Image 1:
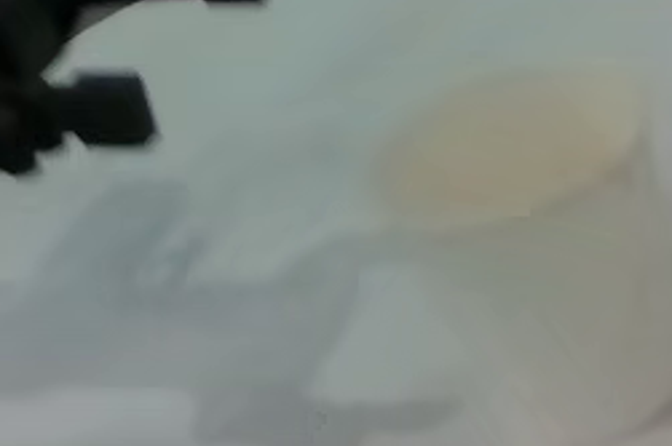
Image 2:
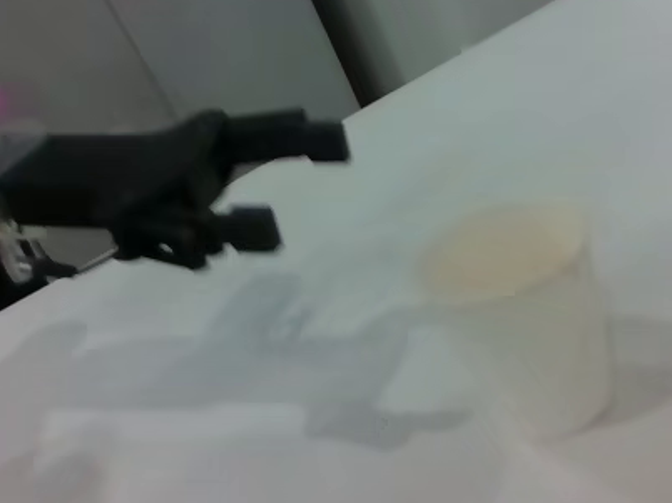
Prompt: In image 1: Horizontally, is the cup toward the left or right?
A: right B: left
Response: A

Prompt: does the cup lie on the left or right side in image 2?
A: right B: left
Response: A

